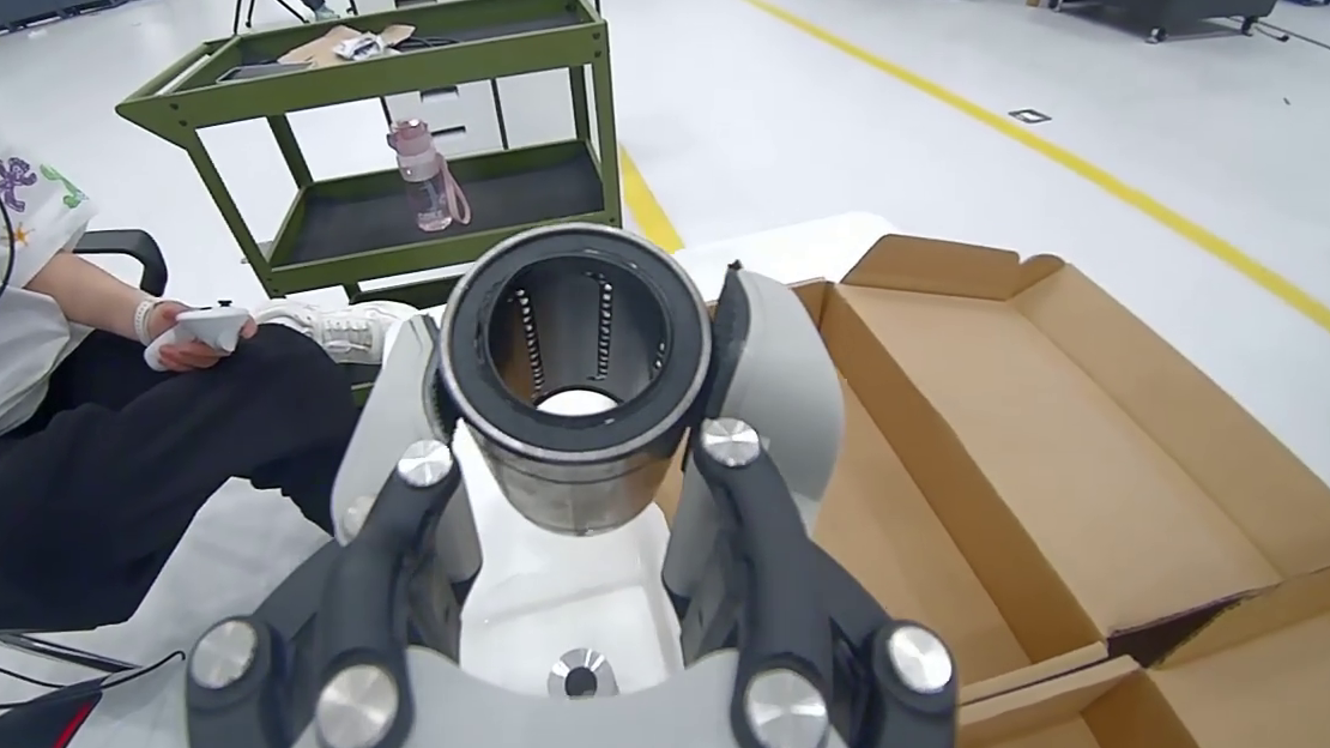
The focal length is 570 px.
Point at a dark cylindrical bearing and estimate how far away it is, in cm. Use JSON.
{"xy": [561, 307], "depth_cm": 12.9}
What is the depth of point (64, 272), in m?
0.63
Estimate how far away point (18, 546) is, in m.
0.41
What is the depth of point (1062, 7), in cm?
280.0
